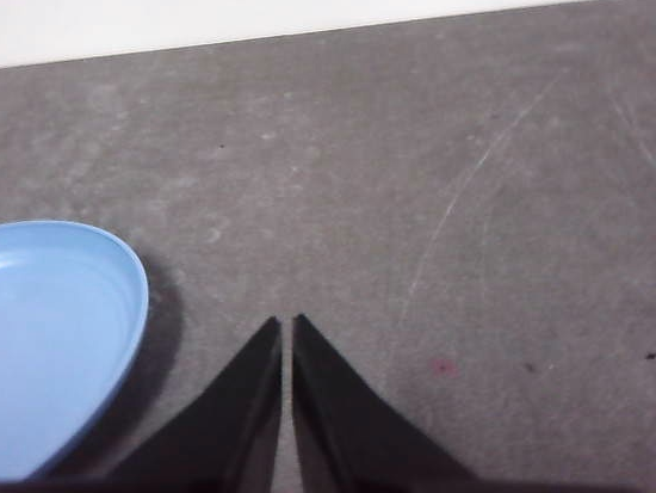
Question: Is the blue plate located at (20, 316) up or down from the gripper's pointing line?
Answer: Down.

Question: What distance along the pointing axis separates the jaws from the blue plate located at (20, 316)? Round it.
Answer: 16 centimetres.

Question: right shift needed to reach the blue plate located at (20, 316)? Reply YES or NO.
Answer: NO.

